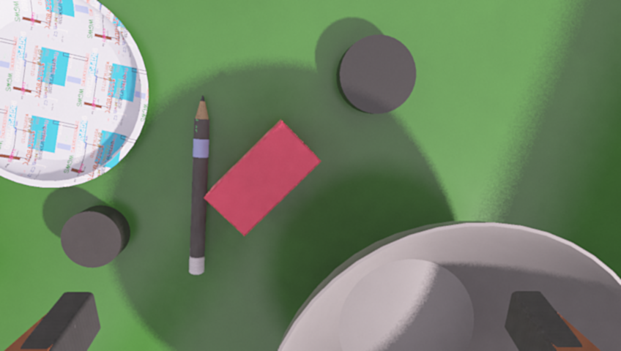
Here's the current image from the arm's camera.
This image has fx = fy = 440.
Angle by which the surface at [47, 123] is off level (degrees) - 0 degrees
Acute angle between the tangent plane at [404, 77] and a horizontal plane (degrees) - 0 degrees
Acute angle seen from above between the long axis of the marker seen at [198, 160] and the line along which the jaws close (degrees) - 86 degrees
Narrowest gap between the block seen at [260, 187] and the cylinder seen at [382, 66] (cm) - 4.8 cm
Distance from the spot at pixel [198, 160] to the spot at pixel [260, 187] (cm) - 6.5 cm
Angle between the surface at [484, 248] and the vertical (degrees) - 30 degrees
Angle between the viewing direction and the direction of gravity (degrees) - 10 degrees
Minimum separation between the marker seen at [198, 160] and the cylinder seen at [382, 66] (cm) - 10.6 cm
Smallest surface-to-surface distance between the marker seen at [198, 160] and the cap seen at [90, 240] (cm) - 5.0 cm
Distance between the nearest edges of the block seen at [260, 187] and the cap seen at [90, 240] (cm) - 7.6 cm
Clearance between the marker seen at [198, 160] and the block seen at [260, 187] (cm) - 0.4 cm
